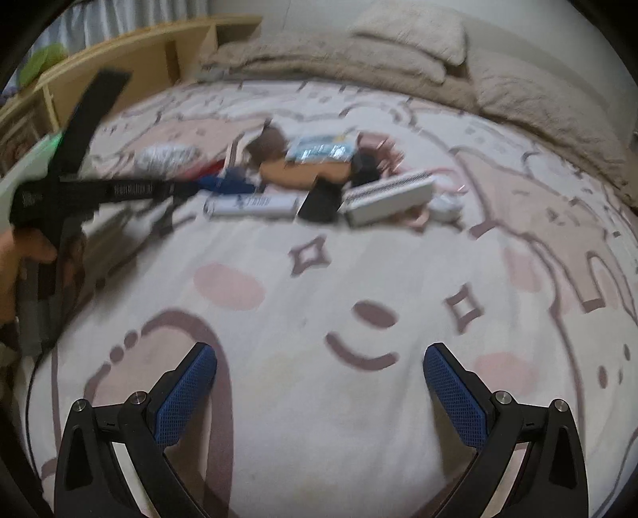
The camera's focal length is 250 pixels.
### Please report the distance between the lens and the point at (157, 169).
0.214m

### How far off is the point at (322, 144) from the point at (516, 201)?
0.233m

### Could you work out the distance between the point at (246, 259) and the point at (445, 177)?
0.163m

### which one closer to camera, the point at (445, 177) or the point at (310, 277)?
the point at (310, 277)

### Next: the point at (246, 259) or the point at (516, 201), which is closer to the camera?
the point at (246, 259)

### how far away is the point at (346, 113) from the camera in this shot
0.349m

